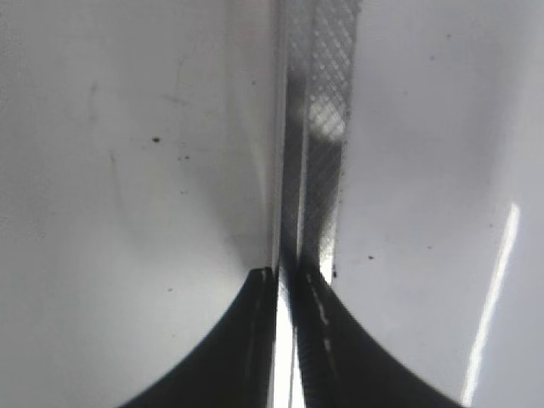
(1) Distance from camera to pixel (536, 346) minus distance to the frame rail at (319, 127): what is it?
[A] 8.0 cm
[B] 5.1 cm
[C] 3.2 cm
[D] 12.6 cm
Solution: [C]
(2) How far from the camera would you say pixel (409, 86) is?
[A] 10.1 cm
[B] 21.6 cm
Solution: [A]
(3) Not the pixel distance, the real one: how far is pixel (467, 326) from the frame rail at (319, 127)?
[A] 5.4 cm
[B] 8.0 cm
[C] 3.6 cm
Solution: [B]
(4) Which of pixel (438, 44) and pixel (467, 326) is at the greater distance from the camera?
[A] pixel (438, 44)
[B] pixel (467, 326)
Solution: [B]
